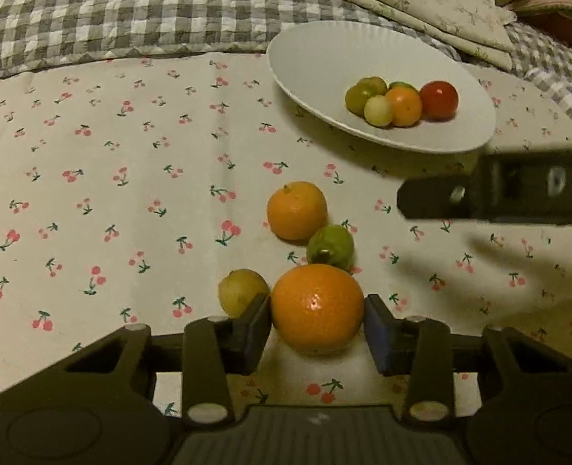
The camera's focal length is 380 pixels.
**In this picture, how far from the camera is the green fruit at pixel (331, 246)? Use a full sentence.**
The distance between the lens and the green fruit at pixel (331, 246) is 20.4 cm.

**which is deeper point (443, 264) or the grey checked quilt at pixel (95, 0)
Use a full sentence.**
Depth comparison of point (443, 264) and the grey checked quilt at pixel (95, 0): the farther is the grey checked quilt at pixel (95, 0).

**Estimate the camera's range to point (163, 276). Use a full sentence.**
From the viewpoint of this photo, point (163, 276) is 20.5 cm away.

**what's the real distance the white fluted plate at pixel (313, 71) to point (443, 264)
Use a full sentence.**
The white fluted plate at pixel (313, 71) and point (443, 264) sit about 20.6 cm from each other.

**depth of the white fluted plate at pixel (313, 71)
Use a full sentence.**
In camera coordinates, the white fluted plate at pixel (313, 71) has a depth of 32.1 cm.

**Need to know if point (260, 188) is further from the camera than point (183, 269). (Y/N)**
Y.

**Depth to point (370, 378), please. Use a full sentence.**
The scene depth at point (370, 378) is 18.4 cm.

